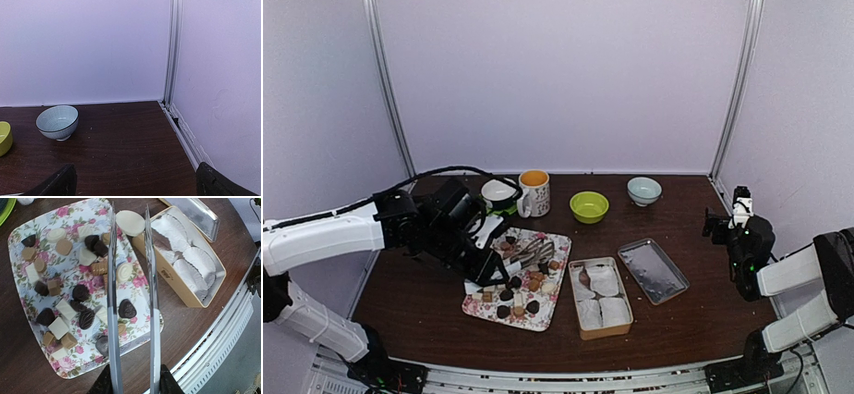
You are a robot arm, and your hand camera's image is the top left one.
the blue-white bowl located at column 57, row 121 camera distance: 34.0 cm
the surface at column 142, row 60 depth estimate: 46.3 cm
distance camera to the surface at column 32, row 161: 24.9 cm
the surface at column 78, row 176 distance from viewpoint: 23.6 cm
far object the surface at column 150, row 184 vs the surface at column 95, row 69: The surface at column 95, row 69
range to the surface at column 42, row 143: 30.3 cm
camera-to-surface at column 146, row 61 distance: 46.6 cm
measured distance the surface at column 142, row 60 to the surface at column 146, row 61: 1.6 cm
